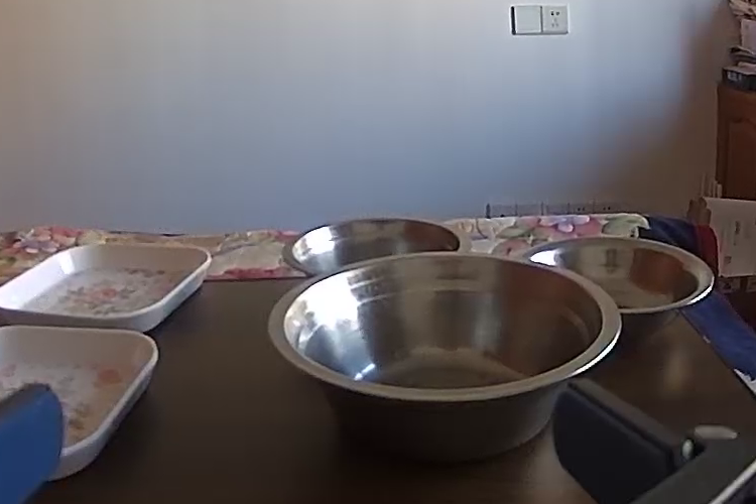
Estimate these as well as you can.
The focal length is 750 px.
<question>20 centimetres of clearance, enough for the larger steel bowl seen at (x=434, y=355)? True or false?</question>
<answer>true</answer>
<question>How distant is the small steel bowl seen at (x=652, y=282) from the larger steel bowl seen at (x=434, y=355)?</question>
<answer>approx. 16.8 centimetres</answer>
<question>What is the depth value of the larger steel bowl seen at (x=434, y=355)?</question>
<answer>approx. 41.3 centimetres</answer>
